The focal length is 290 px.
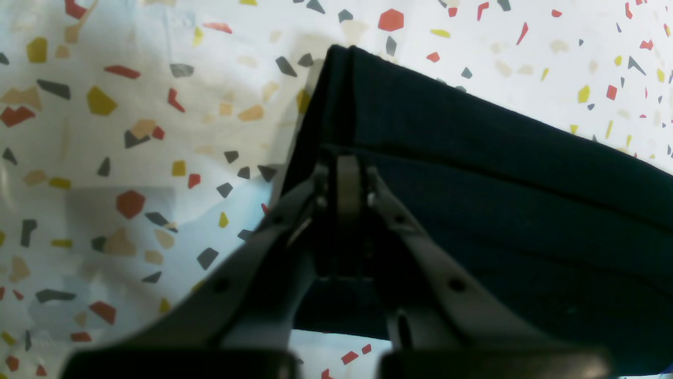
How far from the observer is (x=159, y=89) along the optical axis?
144mm

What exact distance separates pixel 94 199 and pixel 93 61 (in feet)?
0.221

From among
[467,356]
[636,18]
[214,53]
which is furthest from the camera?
[636,18]

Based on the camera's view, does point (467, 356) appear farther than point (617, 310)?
No

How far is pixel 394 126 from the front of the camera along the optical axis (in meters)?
0.159

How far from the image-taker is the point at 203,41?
0.475 ft

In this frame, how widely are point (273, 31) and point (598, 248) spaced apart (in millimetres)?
256

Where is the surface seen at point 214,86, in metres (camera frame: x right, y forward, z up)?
(-0.067, 0.149, 0.056)

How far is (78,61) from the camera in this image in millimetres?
135

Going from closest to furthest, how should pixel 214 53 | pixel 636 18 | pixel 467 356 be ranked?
pixel 467 356, pixel 214 53, pixel 636 18

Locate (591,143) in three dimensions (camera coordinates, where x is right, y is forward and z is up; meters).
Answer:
(0.177, 0.201, 0.035)

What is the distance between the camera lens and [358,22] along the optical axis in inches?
6.26

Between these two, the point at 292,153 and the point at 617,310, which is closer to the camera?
the point at 292,153

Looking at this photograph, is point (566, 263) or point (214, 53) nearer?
point (214, 53)

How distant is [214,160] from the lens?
0.154 metres

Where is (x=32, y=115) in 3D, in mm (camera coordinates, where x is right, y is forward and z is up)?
(-148, 134, 37)

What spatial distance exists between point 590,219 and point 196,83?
0.869 ft

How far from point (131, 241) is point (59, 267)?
0.037m

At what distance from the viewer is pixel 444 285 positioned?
0.209 feet

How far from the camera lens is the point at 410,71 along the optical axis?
0.163 metres

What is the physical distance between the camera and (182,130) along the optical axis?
0.487 ft

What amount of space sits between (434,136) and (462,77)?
1.74 inches

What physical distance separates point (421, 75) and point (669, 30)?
20.4cm
